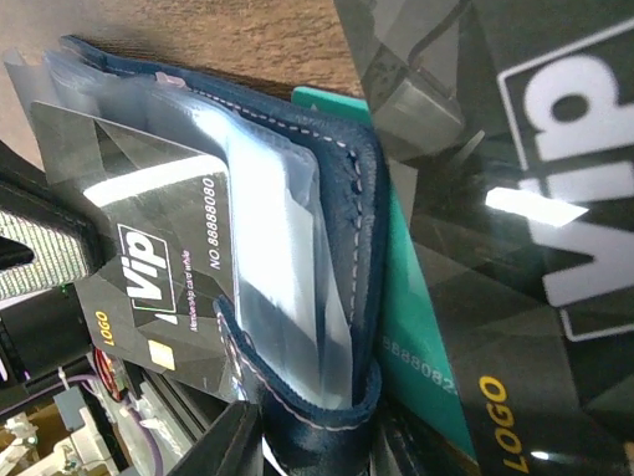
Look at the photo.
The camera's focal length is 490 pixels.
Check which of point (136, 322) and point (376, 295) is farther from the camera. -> point (136, 322)
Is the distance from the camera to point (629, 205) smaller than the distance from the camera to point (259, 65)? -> Yes.
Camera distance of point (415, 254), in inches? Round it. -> 3
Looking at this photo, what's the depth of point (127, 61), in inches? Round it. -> 5
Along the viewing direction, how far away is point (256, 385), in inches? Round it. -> 4
